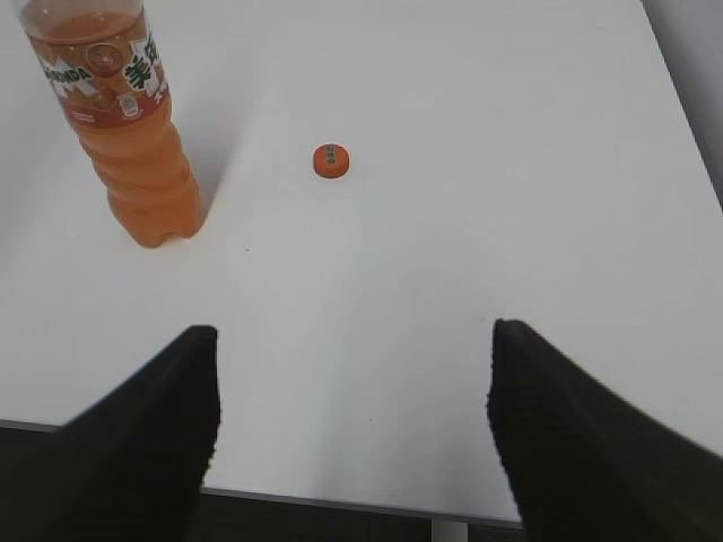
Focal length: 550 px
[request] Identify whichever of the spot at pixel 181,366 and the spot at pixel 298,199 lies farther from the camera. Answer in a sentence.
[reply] In terms of distance to the camera, between the spot at pixel 181,366 and the spot at pixel 298,199 the larger belongs to the spot at pixel 298,199.
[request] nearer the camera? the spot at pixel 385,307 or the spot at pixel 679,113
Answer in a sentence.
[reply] Depth-wise, of the spot at pixel 385,307 and the spot at pixel 679,113, the nearer is the spot at pixel 385,307.
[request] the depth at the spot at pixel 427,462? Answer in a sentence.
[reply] From the lens, the spot at pixel 427,462 is about 32.8cm away.
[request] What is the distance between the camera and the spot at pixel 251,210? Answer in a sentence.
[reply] The spot at pixel 251,210 is at a depth of 43.8cm.
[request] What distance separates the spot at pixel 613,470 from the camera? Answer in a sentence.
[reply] In camera coordinates, the spot at pixel 613,470 has a depth of 6.9cm.
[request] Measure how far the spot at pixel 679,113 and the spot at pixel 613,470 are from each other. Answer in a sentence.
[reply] Between the spot at pixel 679,113 and the spot at pixel 613,470, the distance is 55.9cm.
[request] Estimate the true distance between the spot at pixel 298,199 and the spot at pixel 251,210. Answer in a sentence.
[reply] The spot at pixel 251,210 lies at a distance from the spot at pixel 298,199 of about 3.9cm.
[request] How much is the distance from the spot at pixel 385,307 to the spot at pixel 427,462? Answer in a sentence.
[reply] The straight-line distance between the spot at pixel 385,307 and the spot at pixel 427,462 is 10.7cm.
